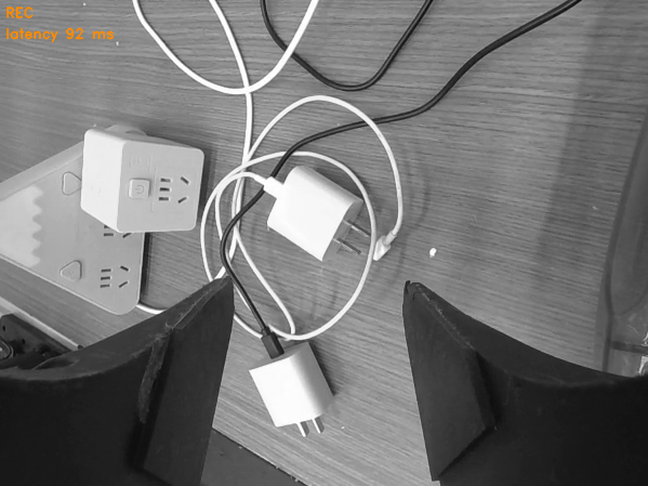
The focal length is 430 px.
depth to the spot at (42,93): 15.8 inches.
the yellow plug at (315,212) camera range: 9.5 inches.
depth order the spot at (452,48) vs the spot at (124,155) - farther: The spot at (124,155).
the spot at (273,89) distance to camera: 11.0 inches.
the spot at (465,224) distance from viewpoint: 9.1 inches.
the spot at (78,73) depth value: 14.7 inches.
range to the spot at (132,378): 2.9 inches.
